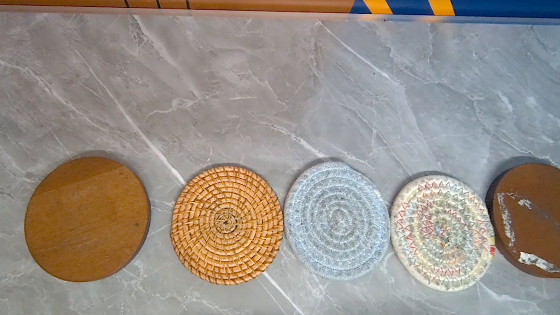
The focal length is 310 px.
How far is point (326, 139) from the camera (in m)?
0.32
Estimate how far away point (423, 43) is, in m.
0.36
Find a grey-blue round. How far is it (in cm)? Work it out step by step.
Pixel: (338, 235)
Endpoints: (291, 246), (381, 197)
Span in the image = √((381 - 291)² + (246 - 197)²) = 102 px
True span ≈ 10.2 cm
Distance = focal length × true span / span in the image = 310 × 10.2 / 102 = 31.0 cm
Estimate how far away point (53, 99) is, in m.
0.32
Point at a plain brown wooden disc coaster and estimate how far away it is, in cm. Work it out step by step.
Pixel: (86, 219)
Endpoints: (25, 219), (149, 219)
Span in the image = 149 - 25 = 124 px
True span ≈ 11.1 cm
Distance = focal length × true span / span in the image = 310 × 11.1 / 124 = 27.8 cm
